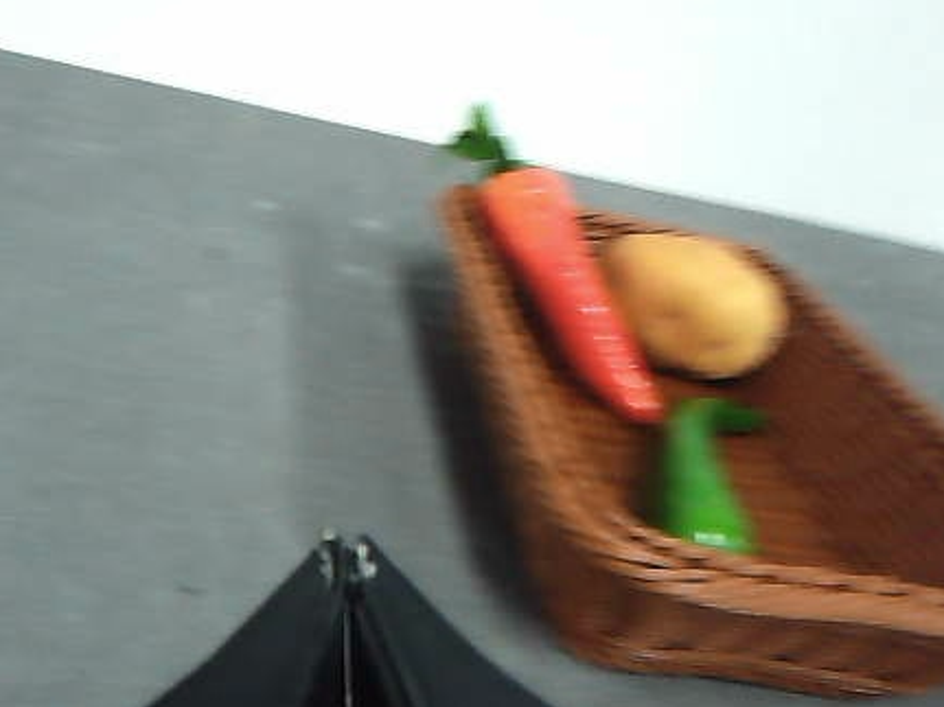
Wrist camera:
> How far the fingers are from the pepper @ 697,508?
approx. 23.6 centimeters
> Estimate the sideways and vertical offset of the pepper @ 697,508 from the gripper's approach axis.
11.8 centimeters to the right, 9.0 centimeters down
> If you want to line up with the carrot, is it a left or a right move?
right
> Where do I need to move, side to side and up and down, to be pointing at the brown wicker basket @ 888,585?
15.1 centimeters to the right, 8.3 centimeters down
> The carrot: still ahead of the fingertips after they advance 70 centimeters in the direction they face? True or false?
false
